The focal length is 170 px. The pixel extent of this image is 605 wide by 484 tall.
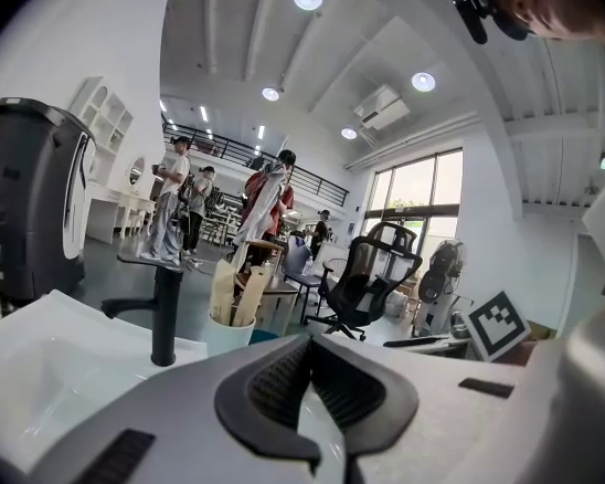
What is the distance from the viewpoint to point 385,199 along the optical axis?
5338mm

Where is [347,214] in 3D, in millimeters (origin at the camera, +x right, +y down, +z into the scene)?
(1817, -1123, 6619)

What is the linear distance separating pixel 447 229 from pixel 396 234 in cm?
371.3

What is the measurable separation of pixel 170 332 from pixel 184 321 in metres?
1.126

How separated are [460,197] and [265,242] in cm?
412.3

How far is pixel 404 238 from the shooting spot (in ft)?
3.030

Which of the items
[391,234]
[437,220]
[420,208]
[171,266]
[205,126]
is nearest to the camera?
[171,266]

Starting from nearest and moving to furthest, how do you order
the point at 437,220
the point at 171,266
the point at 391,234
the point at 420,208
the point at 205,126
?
1. the point at 171,266
2. the point at 391,234
3. the point at 437,220
4. the point at 420,208
5. the point at 205,126

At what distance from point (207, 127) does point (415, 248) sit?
301.05 inches

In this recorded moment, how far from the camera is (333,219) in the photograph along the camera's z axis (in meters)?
6.894

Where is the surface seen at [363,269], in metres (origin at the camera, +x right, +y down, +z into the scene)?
(0.417, 0.182, 1.074)

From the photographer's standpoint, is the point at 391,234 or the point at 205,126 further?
the point at 205,126

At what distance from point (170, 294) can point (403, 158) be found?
249.39 inches

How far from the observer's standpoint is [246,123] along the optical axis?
5.037 metres

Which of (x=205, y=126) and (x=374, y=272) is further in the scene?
(x=205, y=126)

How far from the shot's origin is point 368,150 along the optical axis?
18.859ft

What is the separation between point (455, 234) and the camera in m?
2.722

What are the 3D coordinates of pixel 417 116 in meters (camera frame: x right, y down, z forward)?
(3.307, -3.765, 3.645)

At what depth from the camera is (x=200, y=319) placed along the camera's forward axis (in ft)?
3.611

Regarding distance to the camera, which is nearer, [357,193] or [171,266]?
[171,266]

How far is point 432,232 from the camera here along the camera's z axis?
360.9 centimetres

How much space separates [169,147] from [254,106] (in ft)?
10.018

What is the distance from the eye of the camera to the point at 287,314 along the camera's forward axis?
3.901 feet
